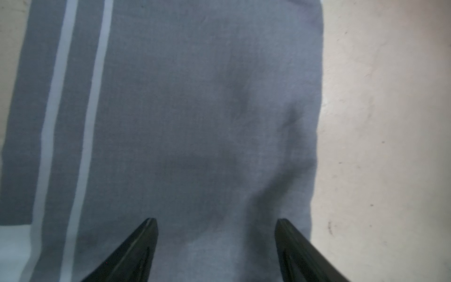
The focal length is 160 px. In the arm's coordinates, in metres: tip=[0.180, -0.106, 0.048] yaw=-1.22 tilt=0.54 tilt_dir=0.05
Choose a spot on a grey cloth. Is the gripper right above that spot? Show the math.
Grey cloth: at (204, 121)
Where the gripper would land: (213, 208)
Offset right in the picture ≈ -0.008 m
Offset up in the picture ≈ 0.063 m
Picture right, in the arm's axes = (cos(yaw), sin(yaw)) = (cos(-1.22), sin(-1.22)) = (0.344, -0.939)
Picture up, in the arm's axes = (-sin(yaw), cos(yaw)) = (0.939, 0.344)
Move = offset right * picture right + offset up * picture up = -0.008 * (0.344, -0.939) + 0.063 * (0.939, 0.344) = (0.056, 0.029) m
Target = tip + move = (0.180, -0.106) + (0.056, 0.029) = (0.236, -0.077) m
Length of the move = sqrt(0.056^2 + 0.029^2) = 0.063 m
Lined up (within 0.02 m)? 0.063 >= 0.02, so no
